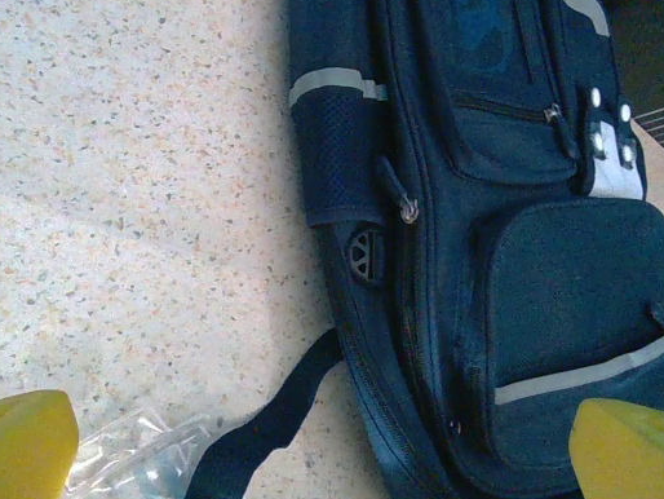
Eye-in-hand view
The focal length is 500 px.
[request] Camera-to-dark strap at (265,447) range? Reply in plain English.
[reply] 274 millimetres or so.
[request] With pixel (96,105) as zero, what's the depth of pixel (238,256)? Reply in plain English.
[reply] Close to 39 millimetres.
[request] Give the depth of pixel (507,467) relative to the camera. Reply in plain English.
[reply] Somewhere near 303 millimetres.
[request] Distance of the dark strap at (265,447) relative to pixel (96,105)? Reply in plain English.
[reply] Looks like 198 millimetres.
